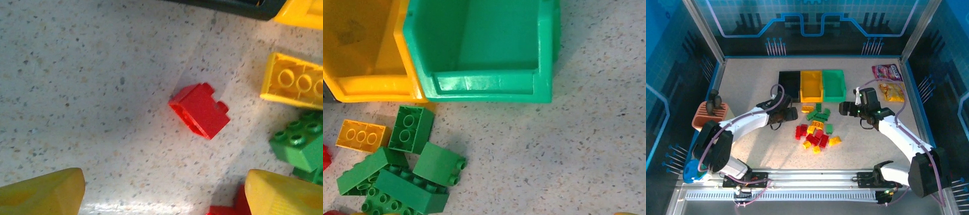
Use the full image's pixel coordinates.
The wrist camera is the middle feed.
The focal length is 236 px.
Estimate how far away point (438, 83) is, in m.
0.21
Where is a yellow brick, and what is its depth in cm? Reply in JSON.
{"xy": [361, 136], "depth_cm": 25.9}
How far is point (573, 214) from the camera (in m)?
0.20
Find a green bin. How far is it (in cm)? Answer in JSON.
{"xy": [490, 88], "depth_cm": 20.4}
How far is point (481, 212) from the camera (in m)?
0.22
